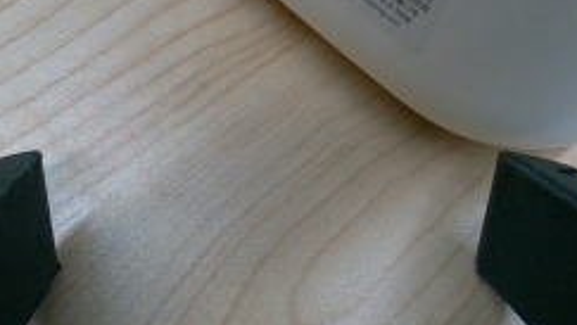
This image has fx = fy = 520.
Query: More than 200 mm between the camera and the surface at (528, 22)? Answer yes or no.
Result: no
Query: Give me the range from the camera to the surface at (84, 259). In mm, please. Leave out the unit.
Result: 105
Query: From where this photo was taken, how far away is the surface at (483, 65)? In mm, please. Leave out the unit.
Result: 94
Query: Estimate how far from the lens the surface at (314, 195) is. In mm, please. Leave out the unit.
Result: 119
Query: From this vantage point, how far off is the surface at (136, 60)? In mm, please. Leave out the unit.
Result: 126
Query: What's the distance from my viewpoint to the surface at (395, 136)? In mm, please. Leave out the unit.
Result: 128
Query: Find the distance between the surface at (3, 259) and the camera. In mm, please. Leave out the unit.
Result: 72
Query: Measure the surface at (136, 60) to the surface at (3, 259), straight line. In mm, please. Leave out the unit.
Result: 67
